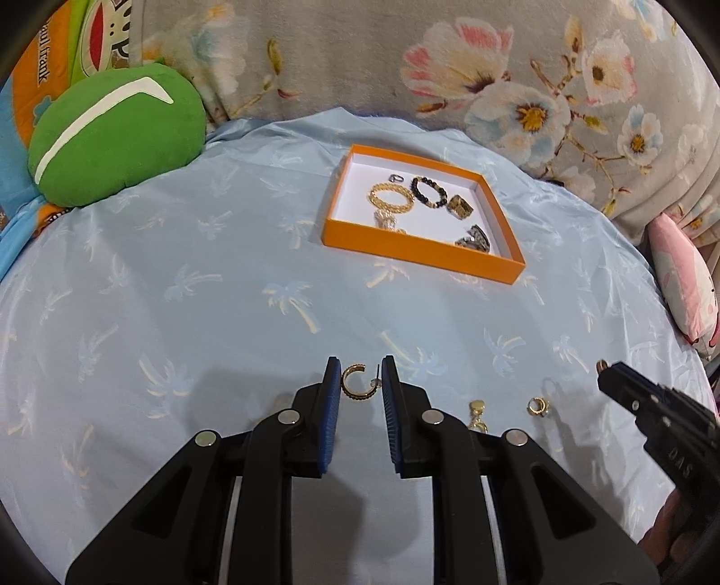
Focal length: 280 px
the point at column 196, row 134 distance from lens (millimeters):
361
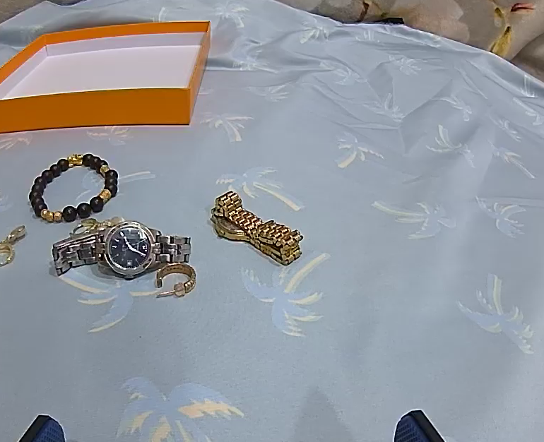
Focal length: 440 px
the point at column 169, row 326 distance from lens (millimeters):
168
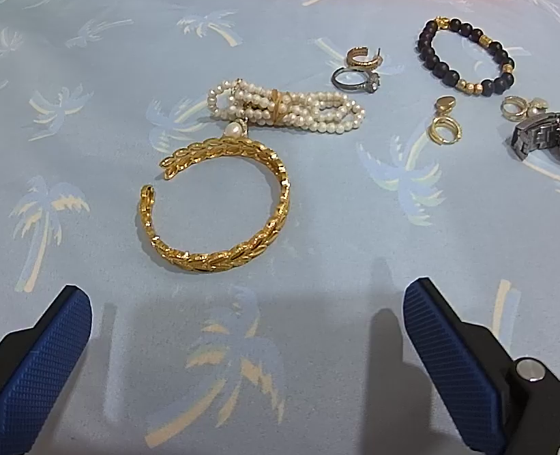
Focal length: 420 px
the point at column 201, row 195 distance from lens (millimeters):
164
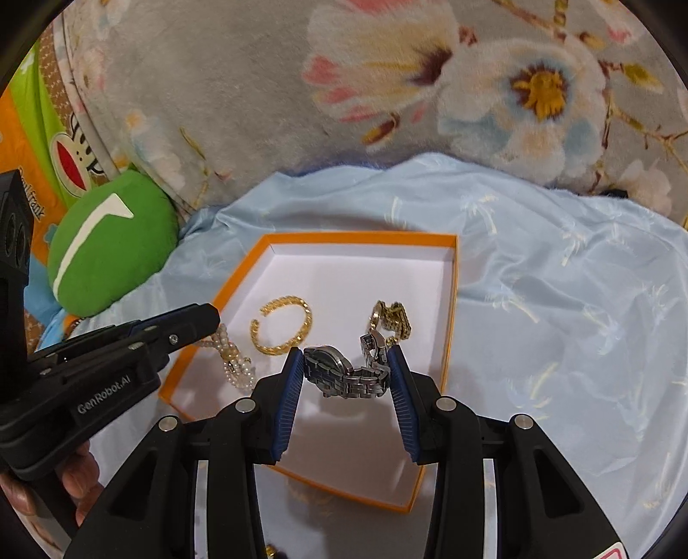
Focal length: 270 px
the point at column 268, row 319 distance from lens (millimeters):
239
